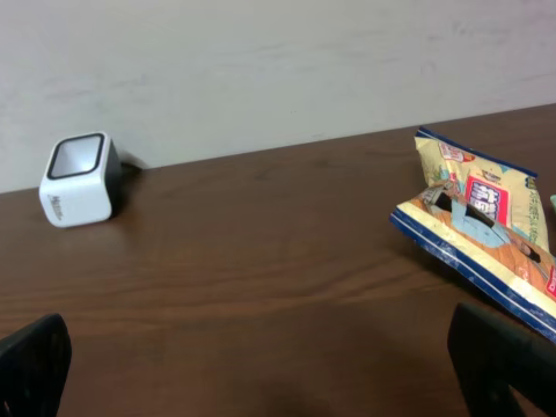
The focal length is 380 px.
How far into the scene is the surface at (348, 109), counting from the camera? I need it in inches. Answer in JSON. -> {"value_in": 23.4}
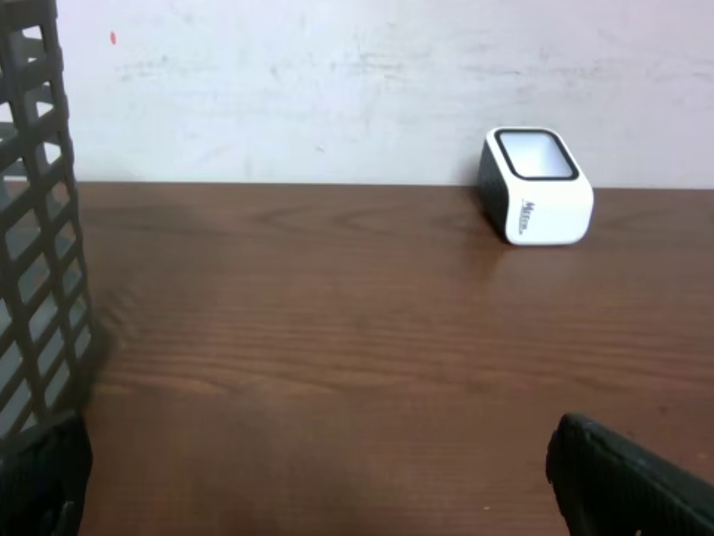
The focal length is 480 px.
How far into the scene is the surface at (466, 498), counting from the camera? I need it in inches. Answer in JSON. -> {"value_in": 10.5}
